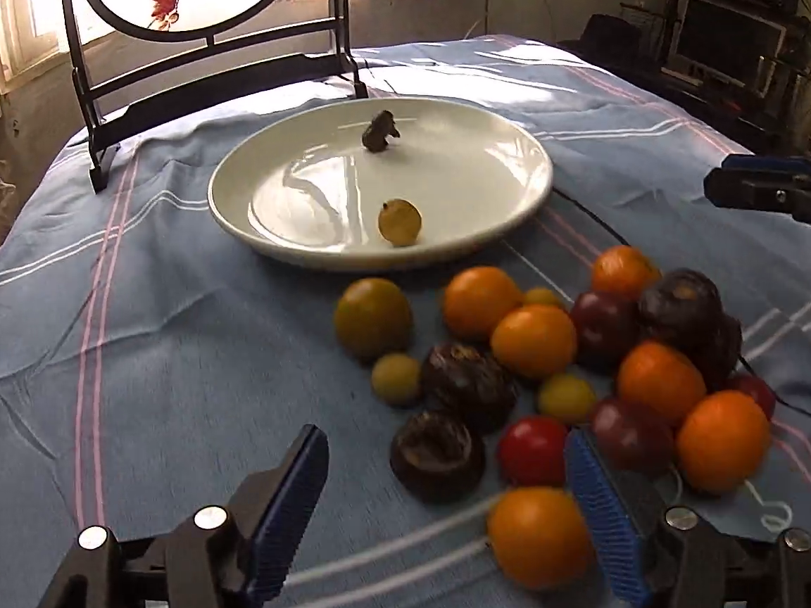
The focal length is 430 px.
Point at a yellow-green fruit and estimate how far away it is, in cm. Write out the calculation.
Pixel: (374, 311)
Edge pixels: (335, 330), (409, 305)
Size in pixels = √((409 - 335)² + (330 - 305)²) = 78 px
Actual size ≈ 3.7 cm
Depth = focal length × actual size / size in pixels = 430 × 3.7 / 78 = 20.4 cm
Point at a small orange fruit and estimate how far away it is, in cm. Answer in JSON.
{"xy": [726, 435], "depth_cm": 14.1}
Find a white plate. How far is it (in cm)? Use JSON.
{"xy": [303, 193], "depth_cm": 30.9}
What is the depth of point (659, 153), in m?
0.41
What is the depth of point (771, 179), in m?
0.14
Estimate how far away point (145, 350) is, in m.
0.21
